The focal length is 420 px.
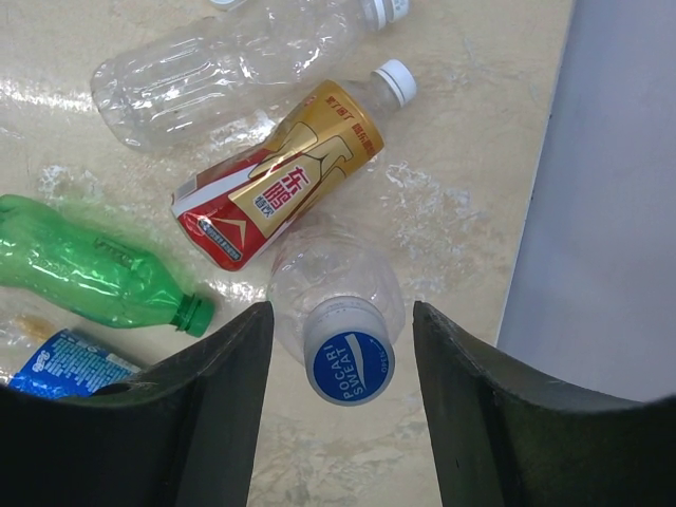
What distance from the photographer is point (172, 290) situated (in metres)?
0.310

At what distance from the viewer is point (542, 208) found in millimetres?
362

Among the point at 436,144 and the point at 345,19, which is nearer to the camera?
the point at 345,19

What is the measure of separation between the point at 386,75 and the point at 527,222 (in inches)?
7.34

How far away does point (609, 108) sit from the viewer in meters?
0.300

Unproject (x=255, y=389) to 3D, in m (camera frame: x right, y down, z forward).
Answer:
(-0.026, 0.037, 0.118)

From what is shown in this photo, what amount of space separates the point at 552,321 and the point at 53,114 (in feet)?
1.370

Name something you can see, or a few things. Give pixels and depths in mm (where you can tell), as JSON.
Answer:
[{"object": "upright clear plastic bottle", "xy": [338, 275]}, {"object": "small round blue plastic cap", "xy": [350, 364], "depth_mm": 131}, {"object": "gold-and-red labelled bottle", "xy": [280, 180], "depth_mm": 258}]

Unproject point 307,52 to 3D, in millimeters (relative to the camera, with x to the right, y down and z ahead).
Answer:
(-25, -135, 269)

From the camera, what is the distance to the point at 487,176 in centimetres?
34.3

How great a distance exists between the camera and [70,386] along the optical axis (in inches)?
11.38

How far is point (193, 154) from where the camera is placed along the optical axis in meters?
0.320

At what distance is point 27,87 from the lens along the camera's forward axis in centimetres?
30.0

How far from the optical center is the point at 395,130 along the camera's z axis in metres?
0.329

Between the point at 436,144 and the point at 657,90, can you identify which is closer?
the point at 657,90

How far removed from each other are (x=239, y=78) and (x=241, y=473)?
24.8 cm

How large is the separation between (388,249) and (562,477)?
0.297 metres

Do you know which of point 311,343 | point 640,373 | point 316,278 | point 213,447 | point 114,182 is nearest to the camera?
point 213,447
